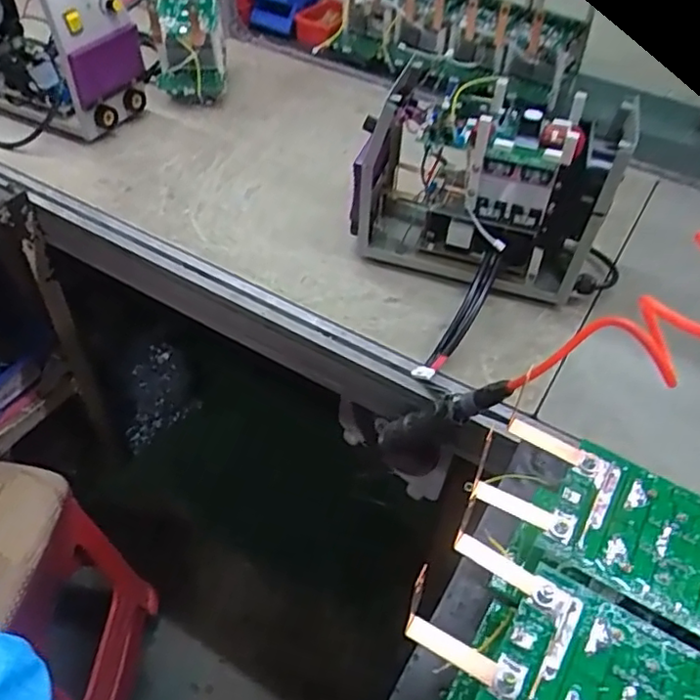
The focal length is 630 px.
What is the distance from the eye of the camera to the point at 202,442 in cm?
149.1

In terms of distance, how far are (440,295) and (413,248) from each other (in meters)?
0.088

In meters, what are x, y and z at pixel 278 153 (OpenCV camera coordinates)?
(-0.124, -0.337, 1.089)

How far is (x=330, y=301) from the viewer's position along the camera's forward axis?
0.837 metres

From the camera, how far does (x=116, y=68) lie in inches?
42.04

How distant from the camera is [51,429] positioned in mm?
1362

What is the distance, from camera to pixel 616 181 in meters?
0.706

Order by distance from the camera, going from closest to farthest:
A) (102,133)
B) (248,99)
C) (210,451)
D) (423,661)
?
(423,661)
(102,133)
(248,99)
(210,451)

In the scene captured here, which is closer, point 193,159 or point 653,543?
point 653,543

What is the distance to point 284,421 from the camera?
150.7cm

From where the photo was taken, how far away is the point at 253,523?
1.411 metres

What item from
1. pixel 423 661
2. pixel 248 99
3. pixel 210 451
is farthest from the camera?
pixel 210 451

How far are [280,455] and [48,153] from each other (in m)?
0.793

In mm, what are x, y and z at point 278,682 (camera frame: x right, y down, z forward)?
(-135, 625, 1187)

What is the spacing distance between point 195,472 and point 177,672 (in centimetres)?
42.6

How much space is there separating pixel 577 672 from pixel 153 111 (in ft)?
3.665

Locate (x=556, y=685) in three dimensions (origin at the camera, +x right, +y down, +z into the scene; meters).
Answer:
(0.131, 0.213, 0.401)

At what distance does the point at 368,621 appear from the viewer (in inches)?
49.90

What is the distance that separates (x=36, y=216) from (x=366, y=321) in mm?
539

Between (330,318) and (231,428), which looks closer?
(330,318)

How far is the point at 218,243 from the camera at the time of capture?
0.905 meters

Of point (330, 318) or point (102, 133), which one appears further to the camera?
point (102, 133)

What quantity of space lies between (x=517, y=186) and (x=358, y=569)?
2.971ft
